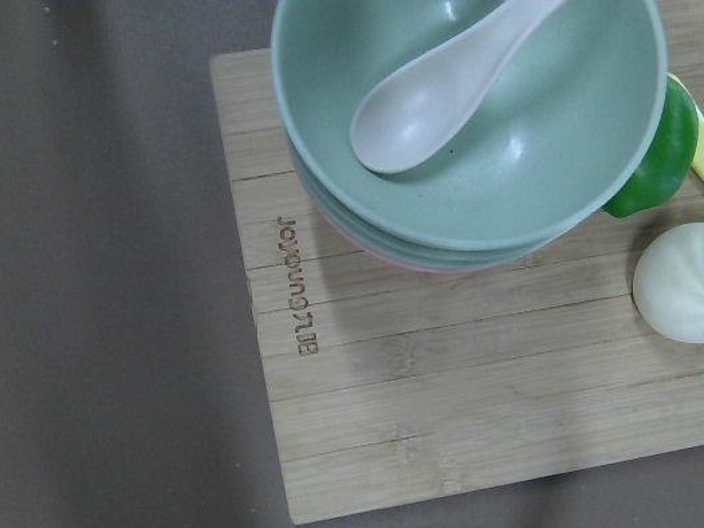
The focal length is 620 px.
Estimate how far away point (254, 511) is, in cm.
32.3
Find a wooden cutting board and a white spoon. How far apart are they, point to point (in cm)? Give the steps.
Wooden cutting board: pixel (419, 387), depth ≈ 32.0 cm
White spoon: pixel (416, 110), depth ≈ 25.3 cm
Difference across the image ≈ 12.1 cm
Depth difference = 32.0 − 25.3 = 6.7 cm
Total distance = √(difference across the image² + depth difference²) = √(12.1² + 6.7²) = 13.8 cm
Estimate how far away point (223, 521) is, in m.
0.32
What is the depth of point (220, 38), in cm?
32.0
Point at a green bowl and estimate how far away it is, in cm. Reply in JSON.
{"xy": [558, 134], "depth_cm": 25.6}
